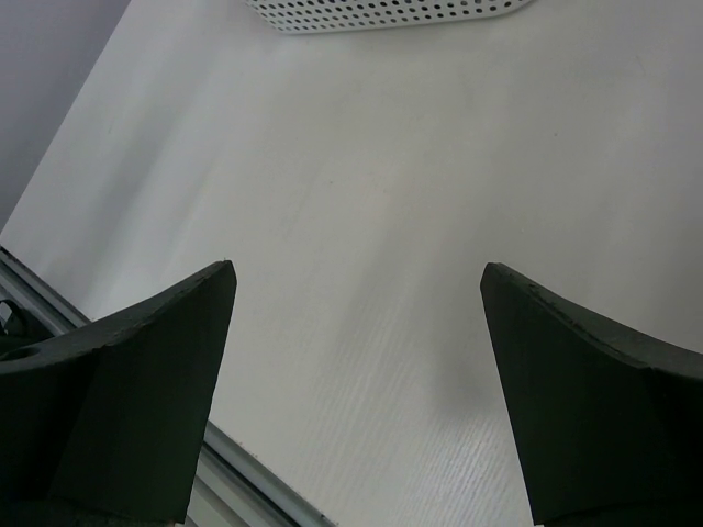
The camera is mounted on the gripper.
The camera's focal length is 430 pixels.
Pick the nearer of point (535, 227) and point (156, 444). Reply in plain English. In the comparison between point (535, 227) and point (156, 444), the closer to the camera is point (156, 444).
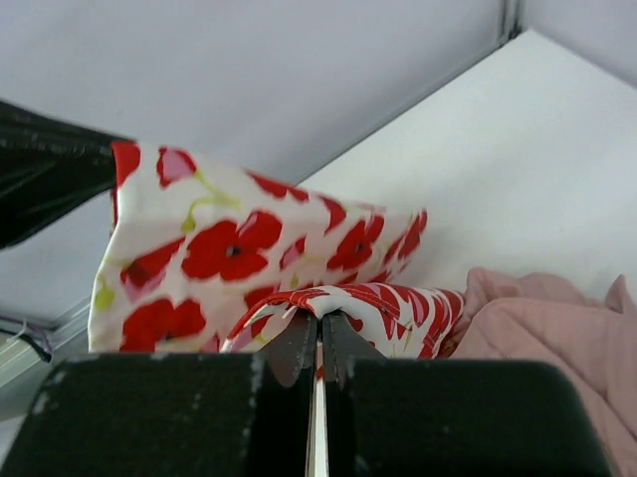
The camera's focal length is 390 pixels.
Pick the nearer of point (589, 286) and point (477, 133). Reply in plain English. In the comparison between point (589, 286) and point (477, 133), the closer to the camera is point (589, 286).
